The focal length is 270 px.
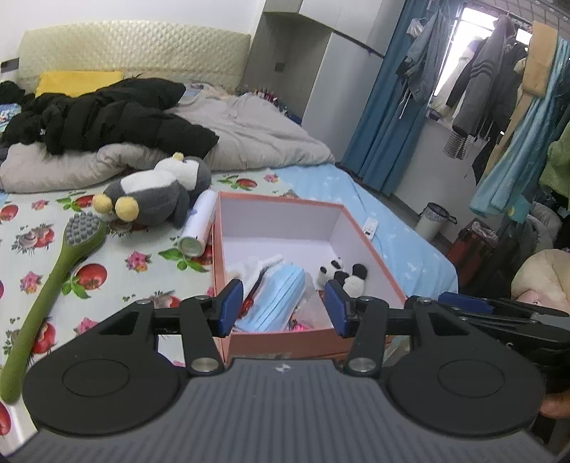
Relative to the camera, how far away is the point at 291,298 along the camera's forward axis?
461mm

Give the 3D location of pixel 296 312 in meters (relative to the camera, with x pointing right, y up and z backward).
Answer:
(0.022, -0.161, -0.463)

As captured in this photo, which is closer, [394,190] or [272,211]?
[272,211]

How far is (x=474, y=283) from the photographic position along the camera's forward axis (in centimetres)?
141.7

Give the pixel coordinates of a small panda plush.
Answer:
[342,275]

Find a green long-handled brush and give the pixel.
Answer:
(53, 274)

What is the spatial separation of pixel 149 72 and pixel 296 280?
74.00 inches

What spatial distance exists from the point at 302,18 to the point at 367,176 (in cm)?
159.9

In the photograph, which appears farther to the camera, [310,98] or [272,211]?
[310,98]

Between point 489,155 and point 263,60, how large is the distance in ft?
6.19

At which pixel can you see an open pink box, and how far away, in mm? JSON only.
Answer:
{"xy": [281, 205], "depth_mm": 609}

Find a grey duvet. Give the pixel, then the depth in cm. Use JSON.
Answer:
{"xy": [257, 135], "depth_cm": 103.8}

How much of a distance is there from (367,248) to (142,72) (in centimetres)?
191.1

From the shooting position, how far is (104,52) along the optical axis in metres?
1.23

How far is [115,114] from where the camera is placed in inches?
24.93

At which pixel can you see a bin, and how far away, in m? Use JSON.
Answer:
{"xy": [435, 221], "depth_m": 2.006}

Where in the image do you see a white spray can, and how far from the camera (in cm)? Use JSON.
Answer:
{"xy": [200, 228], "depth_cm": 54.7}

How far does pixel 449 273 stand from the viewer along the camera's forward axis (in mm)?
800

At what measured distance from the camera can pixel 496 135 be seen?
104.9cm

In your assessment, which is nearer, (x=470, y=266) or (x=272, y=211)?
(x=272, y=211)

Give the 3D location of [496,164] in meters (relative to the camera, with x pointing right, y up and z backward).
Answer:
(1.028, 0.287, -0.965)

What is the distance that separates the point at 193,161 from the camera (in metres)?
0.66

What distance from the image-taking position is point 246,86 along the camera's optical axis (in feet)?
6.78
